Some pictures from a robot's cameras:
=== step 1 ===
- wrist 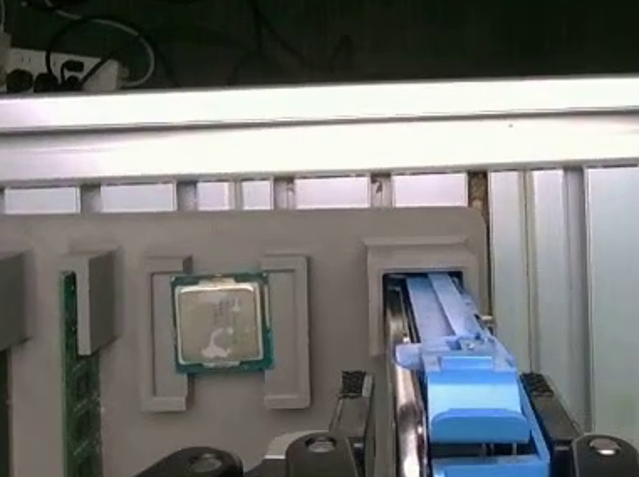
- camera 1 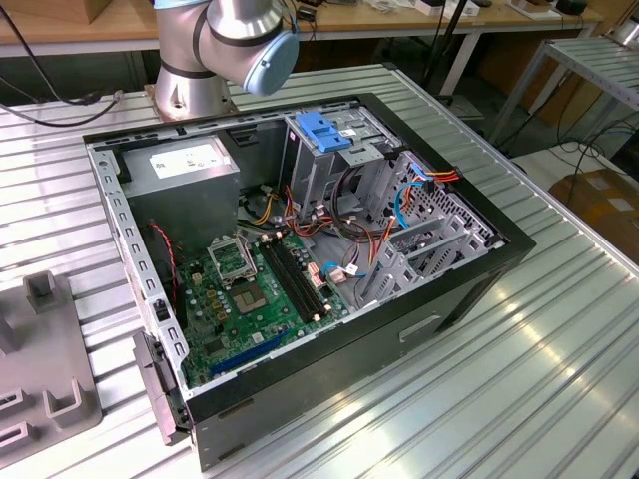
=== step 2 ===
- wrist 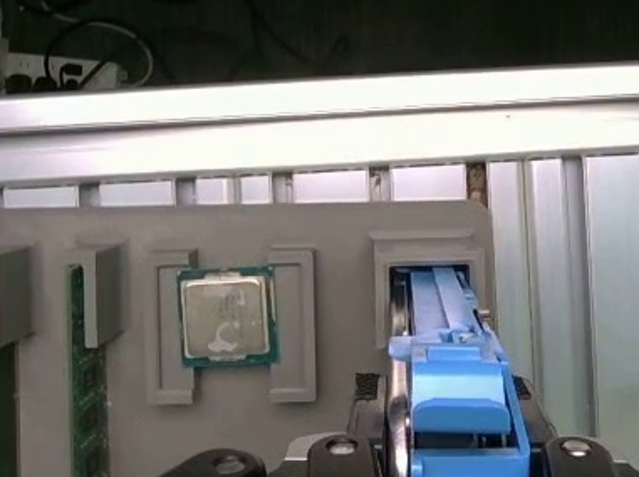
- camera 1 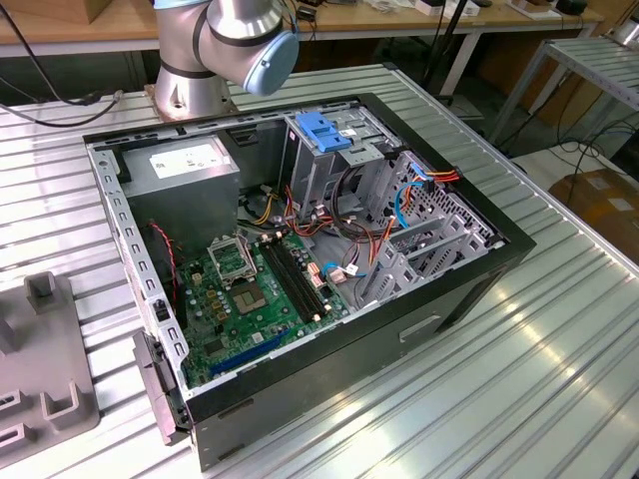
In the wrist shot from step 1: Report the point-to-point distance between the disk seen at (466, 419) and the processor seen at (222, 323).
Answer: About 0.158 metres.
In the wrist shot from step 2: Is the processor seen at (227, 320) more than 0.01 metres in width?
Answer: yes
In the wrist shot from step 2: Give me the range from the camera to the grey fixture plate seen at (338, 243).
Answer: Close to 0.265 metres.
